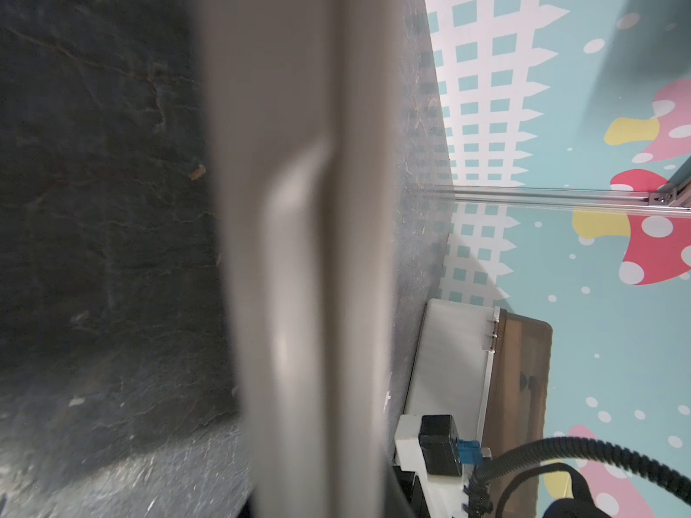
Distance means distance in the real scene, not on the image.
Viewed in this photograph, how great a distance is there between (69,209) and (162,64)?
0.195 ft

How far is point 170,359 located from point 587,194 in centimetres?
89.6

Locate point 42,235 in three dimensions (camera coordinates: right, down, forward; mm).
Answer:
(-89, -6, 78)

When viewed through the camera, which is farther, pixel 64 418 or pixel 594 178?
pixel 594 178

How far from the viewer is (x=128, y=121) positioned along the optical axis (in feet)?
0.309

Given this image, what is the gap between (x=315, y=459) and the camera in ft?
0.353

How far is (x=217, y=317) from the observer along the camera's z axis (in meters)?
0.142

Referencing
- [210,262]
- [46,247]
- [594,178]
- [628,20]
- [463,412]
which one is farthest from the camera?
[594,178]

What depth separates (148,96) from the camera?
0.324 feet

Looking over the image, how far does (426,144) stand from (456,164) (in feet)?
1.074

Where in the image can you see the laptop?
[300, 269]

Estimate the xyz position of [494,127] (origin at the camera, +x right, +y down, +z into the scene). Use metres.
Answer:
(0.294, -0.248, 0.597)

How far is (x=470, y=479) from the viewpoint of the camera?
23.7 centimetres

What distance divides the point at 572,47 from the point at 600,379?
1.915 ft

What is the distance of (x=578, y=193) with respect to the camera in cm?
72.9

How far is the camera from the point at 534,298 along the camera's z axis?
721mm

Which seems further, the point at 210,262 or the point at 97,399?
the point at 210,262

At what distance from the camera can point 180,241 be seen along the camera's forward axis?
118 mm
